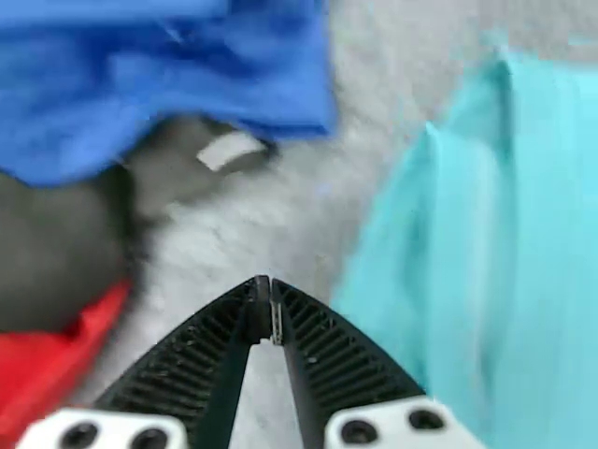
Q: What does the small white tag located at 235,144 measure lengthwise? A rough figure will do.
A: 18 mm
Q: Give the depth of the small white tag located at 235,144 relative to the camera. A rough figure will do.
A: 138 mm
